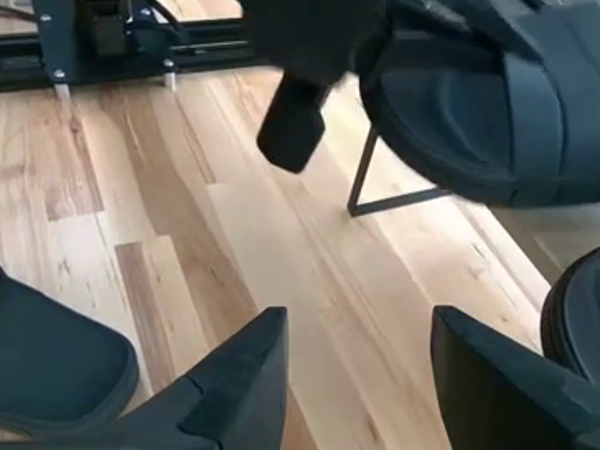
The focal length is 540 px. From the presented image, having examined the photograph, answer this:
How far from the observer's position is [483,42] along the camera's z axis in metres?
0.243

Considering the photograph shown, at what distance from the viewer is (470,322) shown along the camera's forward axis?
0.096 meters

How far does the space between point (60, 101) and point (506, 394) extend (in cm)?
54.6

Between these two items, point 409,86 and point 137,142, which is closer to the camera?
point 409,86

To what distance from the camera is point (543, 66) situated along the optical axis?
241 mm

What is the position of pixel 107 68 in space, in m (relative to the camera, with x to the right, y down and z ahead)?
(-0.192, -0.157, 0.543)

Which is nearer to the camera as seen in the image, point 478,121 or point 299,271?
point 478,121

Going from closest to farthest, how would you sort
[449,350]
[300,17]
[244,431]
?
[244,431], [449,350], [300,17]

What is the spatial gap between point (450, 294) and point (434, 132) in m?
0.222

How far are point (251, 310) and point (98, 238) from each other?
13.7 centimetres

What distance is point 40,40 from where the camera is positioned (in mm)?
541

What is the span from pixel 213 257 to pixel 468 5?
0.272m

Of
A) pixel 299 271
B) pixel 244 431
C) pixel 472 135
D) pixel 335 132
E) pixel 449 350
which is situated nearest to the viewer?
pixel 244 431

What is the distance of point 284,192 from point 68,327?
22.1cm

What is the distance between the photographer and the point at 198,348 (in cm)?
37.6

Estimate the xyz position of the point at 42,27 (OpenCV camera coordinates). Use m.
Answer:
(-0.262, -0.201, 0.553)

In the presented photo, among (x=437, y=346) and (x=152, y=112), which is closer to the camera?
(x=437, y=346)

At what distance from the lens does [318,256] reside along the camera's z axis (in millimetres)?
446

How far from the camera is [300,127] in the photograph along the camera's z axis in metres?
0.264

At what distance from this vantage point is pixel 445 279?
450 mm

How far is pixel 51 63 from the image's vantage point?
1.725 ft

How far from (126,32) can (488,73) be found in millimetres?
420

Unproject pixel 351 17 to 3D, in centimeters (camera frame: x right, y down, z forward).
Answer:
(1.8, -7.2, 18.6)
